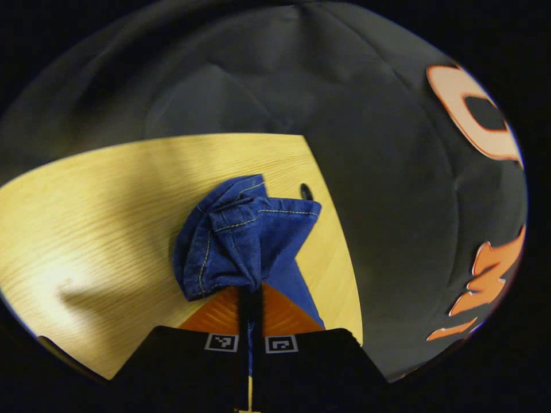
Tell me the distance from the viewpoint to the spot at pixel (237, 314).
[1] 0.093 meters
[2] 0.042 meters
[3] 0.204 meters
1

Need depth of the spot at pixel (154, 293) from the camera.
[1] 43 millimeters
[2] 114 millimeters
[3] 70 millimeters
2

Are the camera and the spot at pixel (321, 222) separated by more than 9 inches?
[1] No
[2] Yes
2

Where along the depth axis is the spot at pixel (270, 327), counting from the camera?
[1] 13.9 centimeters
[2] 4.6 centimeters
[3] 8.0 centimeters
3

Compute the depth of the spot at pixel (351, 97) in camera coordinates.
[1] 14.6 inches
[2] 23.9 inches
1

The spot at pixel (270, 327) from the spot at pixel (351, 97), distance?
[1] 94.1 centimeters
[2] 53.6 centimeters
2

